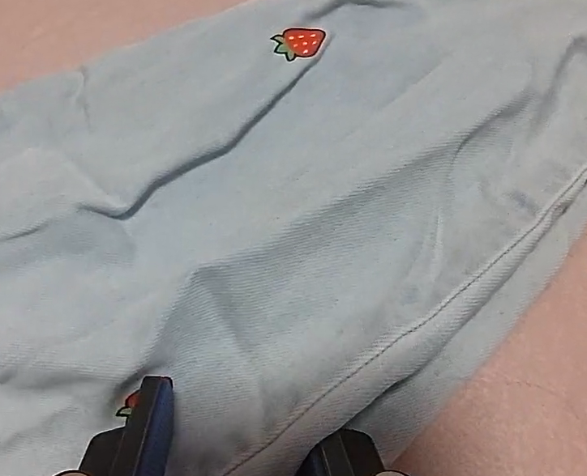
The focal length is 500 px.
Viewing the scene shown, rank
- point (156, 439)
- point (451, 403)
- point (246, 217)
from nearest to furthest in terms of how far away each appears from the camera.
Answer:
point (156, 439), point (451, 403), point (246, 217)

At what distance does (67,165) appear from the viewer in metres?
0.174

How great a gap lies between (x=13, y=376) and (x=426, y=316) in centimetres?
11.9

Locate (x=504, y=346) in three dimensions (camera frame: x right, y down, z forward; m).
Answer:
(0.062, 0.030, 0.136)

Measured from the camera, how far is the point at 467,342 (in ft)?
0.445

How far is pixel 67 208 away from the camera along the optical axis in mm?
159

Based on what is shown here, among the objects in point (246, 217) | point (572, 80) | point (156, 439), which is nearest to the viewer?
point (156, 439)

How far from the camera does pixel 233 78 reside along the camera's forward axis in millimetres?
199

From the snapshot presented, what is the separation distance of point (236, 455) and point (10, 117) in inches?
6.68

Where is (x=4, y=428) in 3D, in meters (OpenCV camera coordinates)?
(-0.082, 0.055, 0.121)

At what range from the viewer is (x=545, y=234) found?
0.152 m

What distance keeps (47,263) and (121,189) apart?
0.035 m

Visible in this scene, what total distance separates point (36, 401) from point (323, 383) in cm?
8.1

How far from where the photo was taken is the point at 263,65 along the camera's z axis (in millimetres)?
202

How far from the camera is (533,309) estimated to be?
0.466 feet

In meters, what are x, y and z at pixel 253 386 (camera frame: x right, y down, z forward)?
(-0.010, 0.037, 0.124)

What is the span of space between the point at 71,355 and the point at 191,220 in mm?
56

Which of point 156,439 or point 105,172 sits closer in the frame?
point 156,439

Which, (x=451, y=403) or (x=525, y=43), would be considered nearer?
(x=451, y=403)

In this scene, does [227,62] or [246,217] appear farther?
[227,62]

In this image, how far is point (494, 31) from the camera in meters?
0.206

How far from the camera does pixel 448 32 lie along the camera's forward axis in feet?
0.681

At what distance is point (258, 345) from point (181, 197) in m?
0.060
